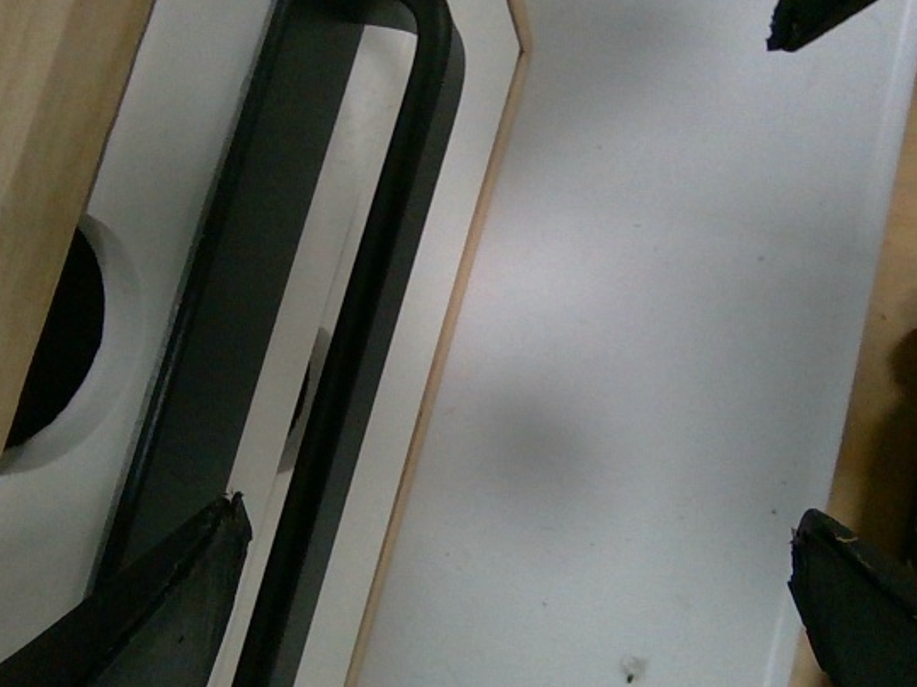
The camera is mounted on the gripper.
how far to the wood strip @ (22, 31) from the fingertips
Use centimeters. 9.3
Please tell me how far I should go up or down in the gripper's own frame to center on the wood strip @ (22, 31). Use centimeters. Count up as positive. 6.3
